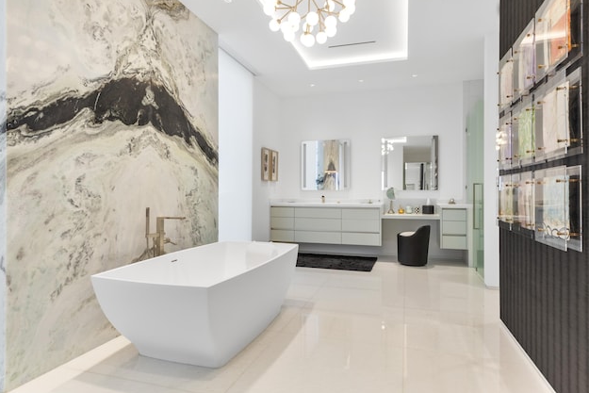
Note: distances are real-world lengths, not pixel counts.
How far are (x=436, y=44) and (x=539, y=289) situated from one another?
3.22 m

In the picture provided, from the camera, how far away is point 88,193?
2.41m

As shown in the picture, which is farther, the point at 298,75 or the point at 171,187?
the point at 298,75

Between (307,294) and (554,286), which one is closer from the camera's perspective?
(554,286)

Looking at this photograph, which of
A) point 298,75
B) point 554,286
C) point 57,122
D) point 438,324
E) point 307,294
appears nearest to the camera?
point 554,286

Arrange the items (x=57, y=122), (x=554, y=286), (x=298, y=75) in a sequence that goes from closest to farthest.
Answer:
(x=554, y=286) < (x=57, y=122) < (x=298, y=75)

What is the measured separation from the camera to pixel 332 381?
1956 mm

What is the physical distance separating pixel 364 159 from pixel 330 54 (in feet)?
6.39

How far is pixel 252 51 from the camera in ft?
14.3

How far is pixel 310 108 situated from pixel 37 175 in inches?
190

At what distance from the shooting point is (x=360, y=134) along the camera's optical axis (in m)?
5.97

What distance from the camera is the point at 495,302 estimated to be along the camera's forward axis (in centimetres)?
338

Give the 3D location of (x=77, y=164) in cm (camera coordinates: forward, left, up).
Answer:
(233, 150, 22)

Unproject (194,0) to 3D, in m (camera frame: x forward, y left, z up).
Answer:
(3.25, 0.97, 1.90)

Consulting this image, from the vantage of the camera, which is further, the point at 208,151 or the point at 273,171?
the point at 273,171

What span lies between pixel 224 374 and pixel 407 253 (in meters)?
3.68

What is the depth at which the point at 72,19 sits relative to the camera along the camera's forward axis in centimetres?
230

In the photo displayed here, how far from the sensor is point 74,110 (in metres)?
2.30

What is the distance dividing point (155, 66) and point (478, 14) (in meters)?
3.23

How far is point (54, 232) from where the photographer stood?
217 centimetres

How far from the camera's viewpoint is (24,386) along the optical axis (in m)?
1.94

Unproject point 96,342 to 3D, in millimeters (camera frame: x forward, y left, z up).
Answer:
(2461, 1454, -1073)

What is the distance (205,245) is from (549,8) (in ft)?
10.3
